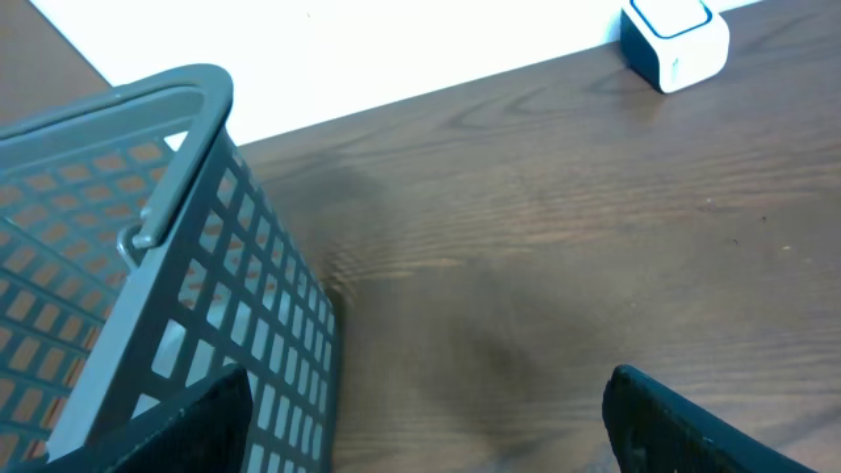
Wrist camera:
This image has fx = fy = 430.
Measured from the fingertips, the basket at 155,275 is fourteen centimetres away.
